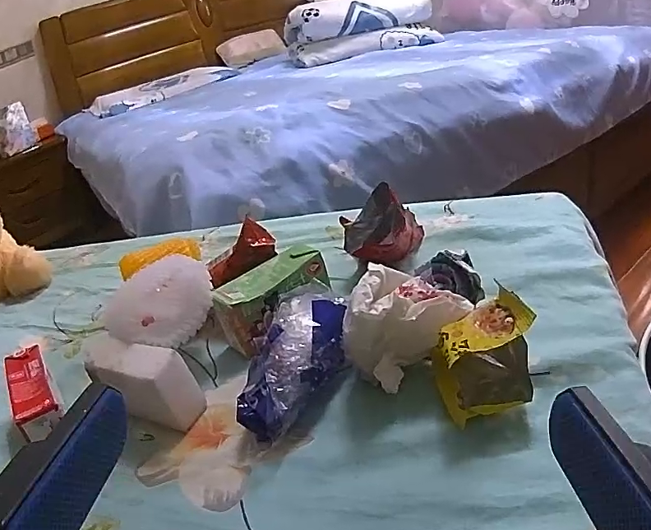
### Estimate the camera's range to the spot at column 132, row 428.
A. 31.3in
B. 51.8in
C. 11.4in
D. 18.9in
C

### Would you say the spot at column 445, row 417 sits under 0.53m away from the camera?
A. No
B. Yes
B

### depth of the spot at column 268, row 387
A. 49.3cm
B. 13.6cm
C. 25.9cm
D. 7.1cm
C

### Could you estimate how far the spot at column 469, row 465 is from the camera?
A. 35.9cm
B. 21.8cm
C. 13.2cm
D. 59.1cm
B

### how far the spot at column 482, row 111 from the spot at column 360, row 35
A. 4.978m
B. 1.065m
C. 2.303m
B

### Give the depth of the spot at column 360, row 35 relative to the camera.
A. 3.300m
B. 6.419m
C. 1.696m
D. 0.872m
C

